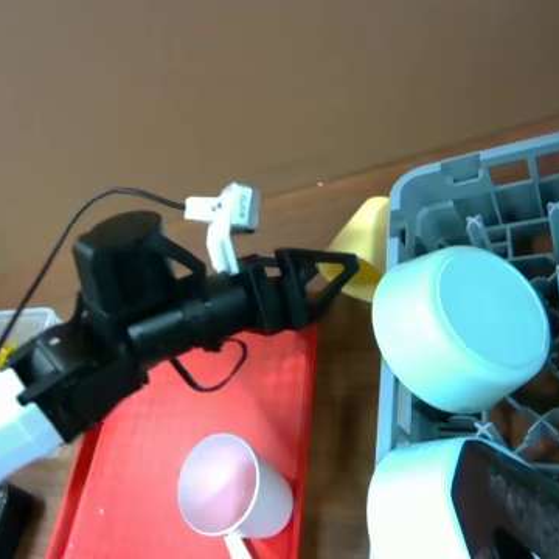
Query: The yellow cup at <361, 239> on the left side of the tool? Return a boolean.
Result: false
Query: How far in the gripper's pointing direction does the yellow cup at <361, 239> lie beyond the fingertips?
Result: about 37.5 centimeters
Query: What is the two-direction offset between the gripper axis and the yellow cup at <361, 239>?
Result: 13.7 centimeters right; 9.3 centimeters down
